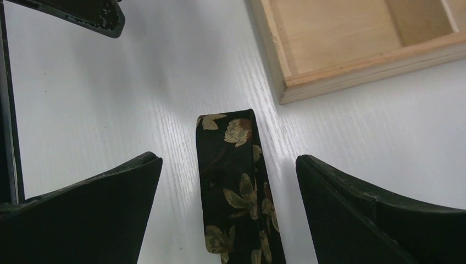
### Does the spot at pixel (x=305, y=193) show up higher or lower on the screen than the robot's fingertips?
lower

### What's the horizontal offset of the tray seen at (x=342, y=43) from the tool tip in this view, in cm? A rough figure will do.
right 10 centimeters

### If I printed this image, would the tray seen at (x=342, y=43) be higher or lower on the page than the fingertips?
higher

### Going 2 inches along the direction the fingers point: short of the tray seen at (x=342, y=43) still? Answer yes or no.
yes

